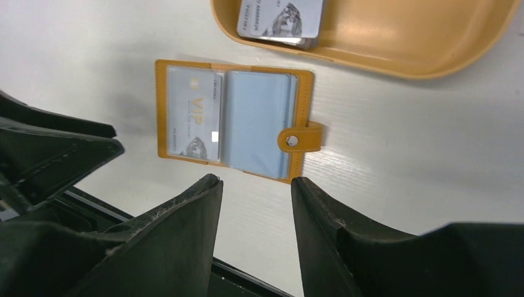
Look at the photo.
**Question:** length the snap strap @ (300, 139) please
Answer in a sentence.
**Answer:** I'd say 41 mm.

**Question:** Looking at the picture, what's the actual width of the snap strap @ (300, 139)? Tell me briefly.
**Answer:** Something like 21 mm.

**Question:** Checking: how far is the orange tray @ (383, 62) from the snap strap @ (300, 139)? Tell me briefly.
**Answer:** About 85 mm.

